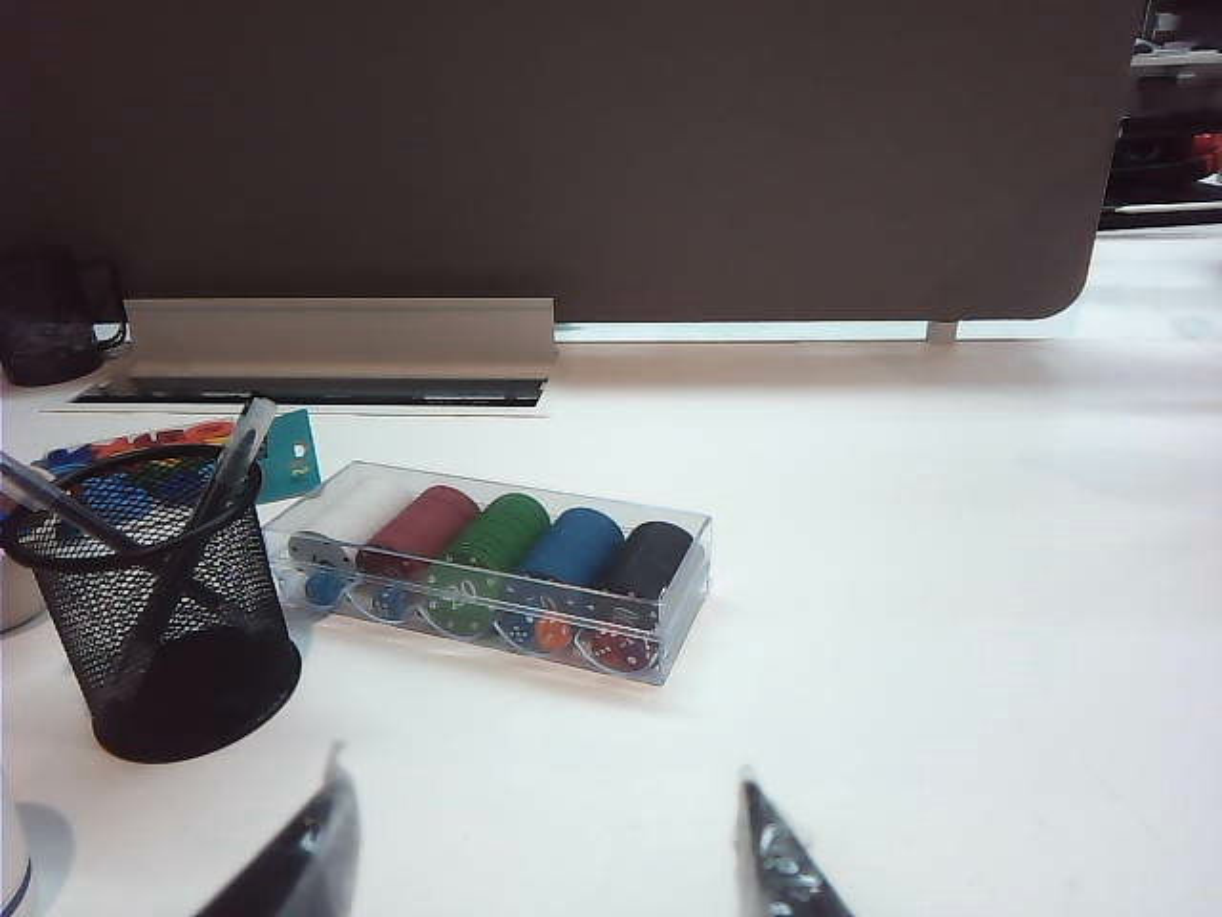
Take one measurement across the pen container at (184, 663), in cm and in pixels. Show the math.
Real size ≈ 12.8 cm
Edges: (108, 459), (242, 736)
Apparent size = √((242 - 108)² + (736 - 459)²) = 308 px
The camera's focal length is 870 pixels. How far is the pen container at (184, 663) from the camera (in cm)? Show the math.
Depth = focal length · real size / apparent size = 870 · 12.8 / 308 = 36.2 cm
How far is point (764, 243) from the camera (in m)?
0.69
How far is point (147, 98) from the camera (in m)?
0.68
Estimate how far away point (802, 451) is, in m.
0.56
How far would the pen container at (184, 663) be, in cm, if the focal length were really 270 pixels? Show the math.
Depth = focal length · real size / apparent size = 270 · 12.8 / 308 = 11.2 cm
